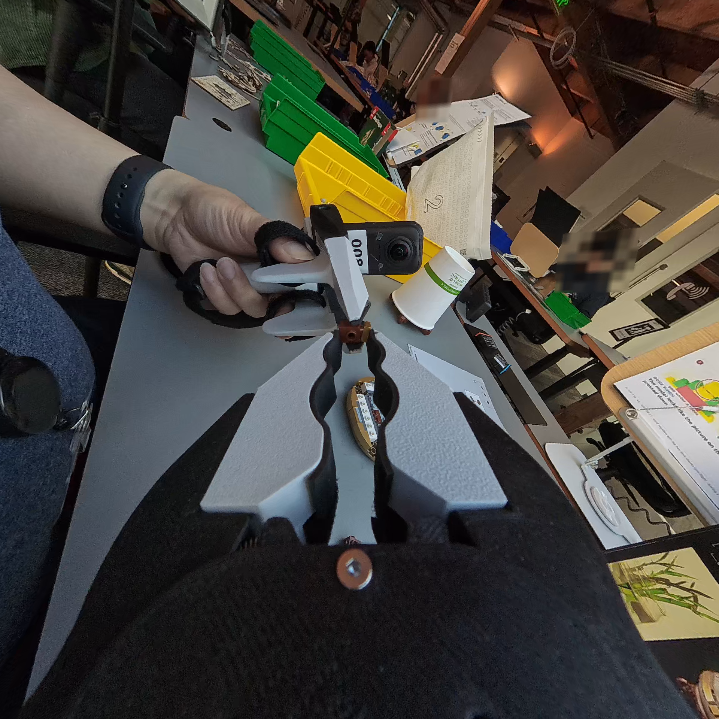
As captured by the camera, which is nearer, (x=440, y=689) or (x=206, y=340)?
(x=440, y=689)

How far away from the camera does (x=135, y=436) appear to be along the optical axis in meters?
0.189

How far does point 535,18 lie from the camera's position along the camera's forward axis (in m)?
4.635

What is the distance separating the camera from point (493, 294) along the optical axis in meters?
2.356

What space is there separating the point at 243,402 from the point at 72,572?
14.1cm

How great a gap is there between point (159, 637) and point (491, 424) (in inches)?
3.14

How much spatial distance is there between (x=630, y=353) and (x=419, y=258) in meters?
4.725

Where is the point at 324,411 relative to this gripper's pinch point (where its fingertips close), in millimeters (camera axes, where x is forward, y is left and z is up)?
(-44, 11, -32)

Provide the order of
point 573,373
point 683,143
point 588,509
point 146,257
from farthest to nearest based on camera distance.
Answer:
point 683,143 > point 573,373 > point 588,509 > point 146,257

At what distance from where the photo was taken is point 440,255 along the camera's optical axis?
44.7 cm

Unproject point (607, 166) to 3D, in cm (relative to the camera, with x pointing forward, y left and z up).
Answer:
(428.4, -352.9, 274.2)

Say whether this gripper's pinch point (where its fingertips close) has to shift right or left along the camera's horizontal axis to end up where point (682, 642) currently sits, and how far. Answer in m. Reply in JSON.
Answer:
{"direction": "right", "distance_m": 0.302}

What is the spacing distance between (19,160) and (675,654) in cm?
65.9

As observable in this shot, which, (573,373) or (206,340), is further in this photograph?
(573,373)

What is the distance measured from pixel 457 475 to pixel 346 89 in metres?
2.049

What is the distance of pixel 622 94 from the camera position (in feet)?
14.582

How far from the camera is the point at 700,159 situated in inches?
138.43

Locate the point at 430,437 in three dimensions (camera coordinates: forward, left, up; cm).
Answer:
(8.0, -1.9, -2.1)

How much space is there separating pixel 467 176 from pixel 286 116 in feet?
1.253

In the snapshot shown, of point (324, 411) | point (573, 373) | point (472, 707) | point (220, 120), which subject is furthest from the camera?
point (573, 373)

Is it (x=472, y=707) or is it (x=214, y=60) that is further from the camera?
(x=214, y=60)

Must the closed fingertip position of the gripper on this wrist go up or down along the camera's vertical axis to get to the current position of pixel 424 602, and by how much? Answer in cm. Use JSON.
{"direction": "down", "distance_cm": 5.0}

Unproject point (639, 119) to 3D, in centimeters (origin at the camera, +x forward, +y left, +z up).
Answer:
(439.3, -407.7, 349.3)

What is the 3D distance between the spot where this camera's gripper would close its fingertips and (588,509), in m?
0.547

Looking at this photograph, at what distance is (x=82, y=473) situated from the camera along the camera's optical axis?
173 millimetres

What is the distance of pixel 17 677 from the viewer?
128 millimetres

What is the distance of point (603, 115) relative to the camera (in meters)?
4.645
